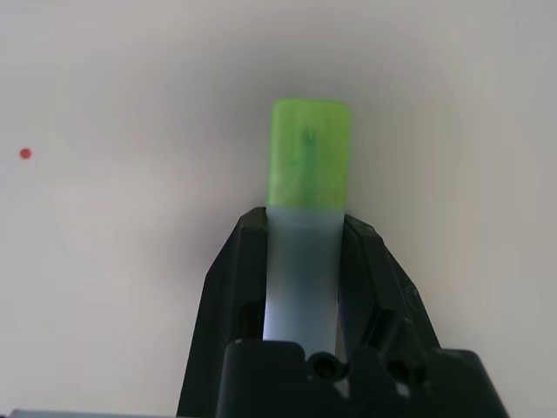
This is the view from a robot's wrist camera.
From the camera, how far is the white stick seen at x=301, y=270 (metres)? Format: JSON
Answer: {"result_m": 0.109}
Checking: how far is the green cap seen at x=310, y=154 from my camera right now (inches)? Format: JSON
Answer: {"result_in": 4.2}
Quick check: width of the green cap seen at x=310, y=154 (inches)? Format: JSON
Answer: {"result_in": 1.0}
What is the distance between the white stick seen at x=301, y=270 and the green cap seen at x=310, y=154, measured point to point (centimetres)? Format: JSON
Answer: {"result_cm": 3.7}
